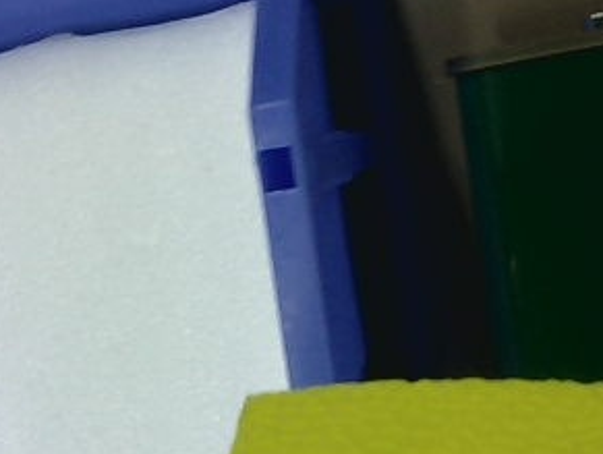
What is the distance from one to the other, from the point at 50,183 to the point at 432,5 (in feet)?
0.51

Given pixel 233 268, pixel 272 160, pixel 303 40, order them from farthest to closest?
pixel 233 268 > pixel 303 40 > pixel 272 160

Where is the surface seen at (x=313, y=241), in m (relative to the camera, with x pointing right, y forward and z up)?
(0.003, 0.240, -0.004)

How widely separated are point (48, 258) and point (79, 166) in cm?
3.7

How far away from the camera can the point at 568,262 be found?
286mm

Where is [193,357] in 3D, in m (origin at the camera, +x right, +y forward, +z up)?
(-0.040, 0.360, -0.049)

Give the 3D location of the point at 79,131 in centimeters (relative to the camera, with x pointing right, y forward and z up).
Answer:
(-8.1, 35.8, 3.5)

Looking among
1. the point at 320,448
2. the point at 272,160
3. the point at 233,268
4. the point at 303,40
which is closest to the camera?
the point at 320,448

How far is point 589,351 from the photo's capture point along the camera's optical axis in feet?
0.94

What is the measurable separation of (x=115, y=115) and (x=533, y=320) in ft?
0.55

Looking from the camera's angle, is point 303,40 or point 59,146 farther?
point 59,146

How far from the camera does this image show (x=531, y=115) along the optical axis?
28.4 centimetres

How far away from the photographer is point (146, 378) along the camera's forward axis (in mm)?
366

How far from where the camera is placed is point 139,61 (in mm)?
350

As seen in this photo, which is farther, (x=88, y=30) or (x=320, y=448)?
(x=88, y=30)

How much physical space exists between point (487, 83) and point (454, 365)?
128 mm

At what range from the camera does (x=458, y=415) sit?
5.96 inches

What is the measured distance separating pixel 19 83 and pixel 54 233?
0.06 metres

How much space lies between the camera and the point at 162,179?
354 millimetres

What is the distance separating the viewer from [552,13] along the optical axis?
13.69 inches

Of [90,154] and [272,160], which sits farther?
[90,154]

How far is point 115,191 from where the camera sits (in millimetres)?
359

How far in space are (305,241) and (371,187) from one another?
0.13 metres
